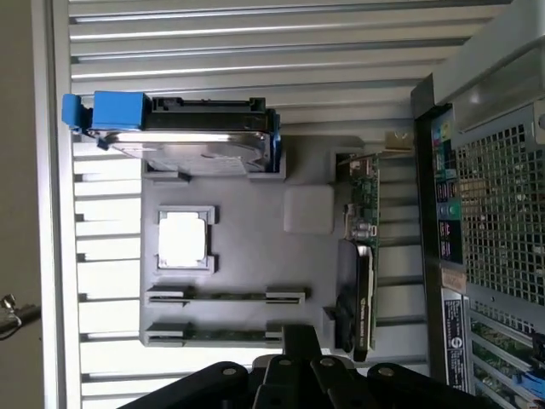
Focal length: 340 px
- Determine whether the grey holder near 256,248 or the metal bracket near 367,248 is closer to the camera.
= metal bracket
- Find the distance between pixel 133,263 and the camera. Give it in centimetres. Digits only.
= 33.3
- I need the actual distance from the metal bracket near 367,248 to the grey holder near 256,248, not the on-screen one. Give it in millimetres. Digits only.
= 113
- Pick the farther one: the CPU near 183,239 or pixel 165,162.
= CPU near 183,239
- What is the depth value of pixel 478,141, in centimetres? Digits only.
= 25.1
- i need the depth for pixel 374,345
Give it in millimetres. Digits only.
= 252
